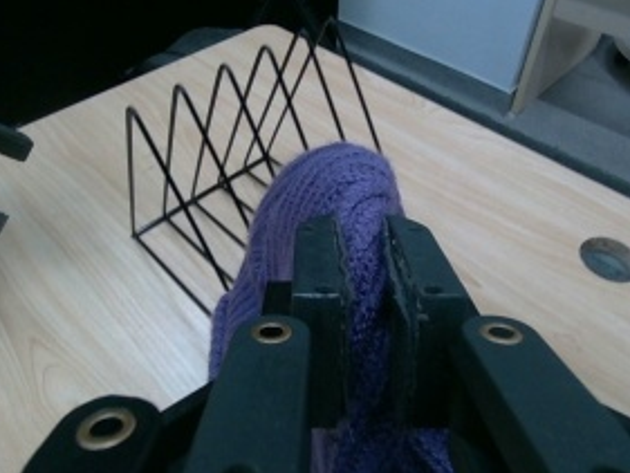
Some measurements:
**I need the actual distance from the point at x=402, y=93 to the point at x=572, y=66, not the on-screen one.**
Just about 1.4 metres.

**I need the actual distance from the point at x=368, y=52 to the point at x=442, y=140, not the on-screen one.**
Just about 1.4 metres.

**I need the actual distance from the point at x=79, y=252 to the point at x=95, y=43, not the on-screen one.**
Just about 1.3 metres.

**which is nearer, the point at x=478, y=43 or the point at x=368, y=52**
The nearer one is the point at x=478, y=43.

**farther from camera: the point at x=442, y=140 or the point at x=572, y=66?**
The point at x=572, y=66 is farther.

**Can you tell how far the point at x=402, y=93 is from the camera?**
About 0.6 metres from the camera.

